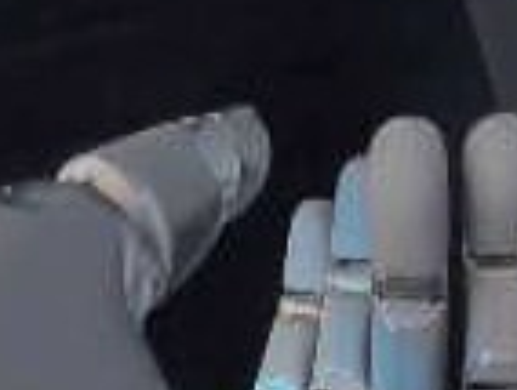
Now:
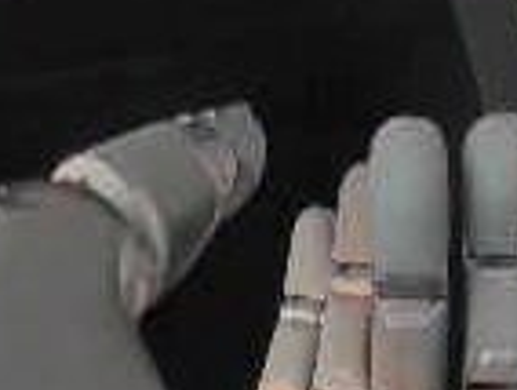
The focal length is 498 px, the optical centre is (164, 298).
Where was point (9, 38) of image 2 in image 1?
[4, 10]
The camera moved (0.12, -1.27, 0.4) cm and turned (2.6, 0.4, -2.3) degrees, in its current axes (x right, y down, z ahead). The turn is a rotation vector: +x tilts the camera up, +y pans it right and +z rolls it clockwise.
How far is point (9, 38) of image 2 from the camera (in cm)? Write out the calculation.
Match in image 1: (4, 10)
Lens distortion: too large to triangulate
Estimated depth: about 83.0 cm
